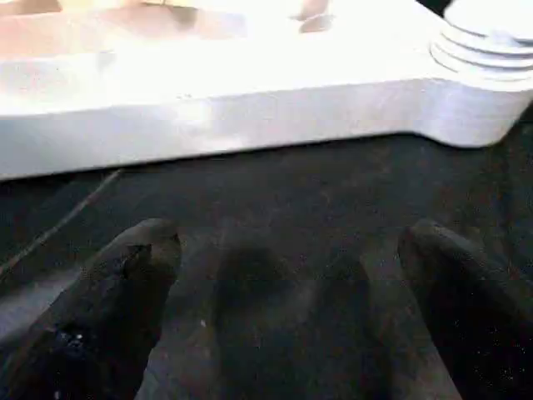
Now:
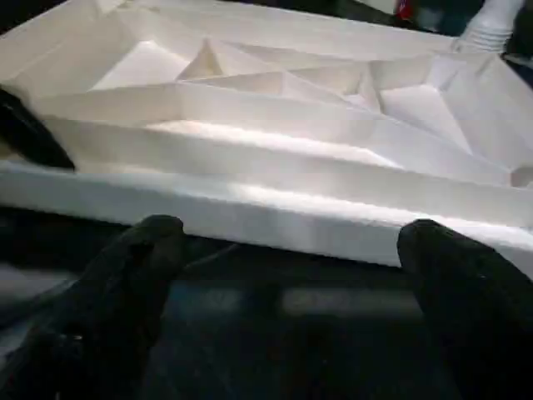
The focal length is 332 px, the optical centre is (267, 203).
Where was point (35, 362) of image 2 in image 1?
on the gripper
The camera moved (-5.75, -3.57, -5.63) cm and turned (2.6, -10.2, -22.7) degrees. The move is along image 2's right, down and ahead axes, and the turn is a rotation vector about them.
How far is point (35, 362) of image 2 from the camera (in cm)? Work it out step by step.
Match in image 1: it moves with the camera, so can't triangulate
Estimated depth: about 5.1 cm
